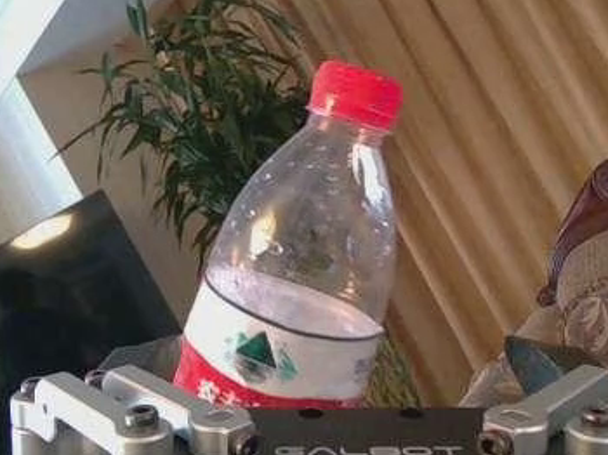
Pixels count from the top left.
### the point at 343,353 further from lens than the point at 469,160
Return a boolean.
False

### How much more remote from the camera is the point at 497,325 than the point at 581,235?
Approx. 3.0 ft

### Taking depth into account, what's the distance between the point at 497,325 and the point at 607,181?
Approx. 3.6 ft

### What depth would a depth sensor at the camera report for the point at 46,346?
Approx. 8.3 ft

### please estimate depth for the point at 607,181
Approx. 5.7 ft

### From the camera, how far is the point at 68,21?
Approx. 8.6 ft

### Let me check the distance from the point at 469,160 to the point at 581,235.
Approx. 2.7 ft

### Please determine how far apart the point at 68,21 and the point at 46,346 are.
Approx. 4.1 ft

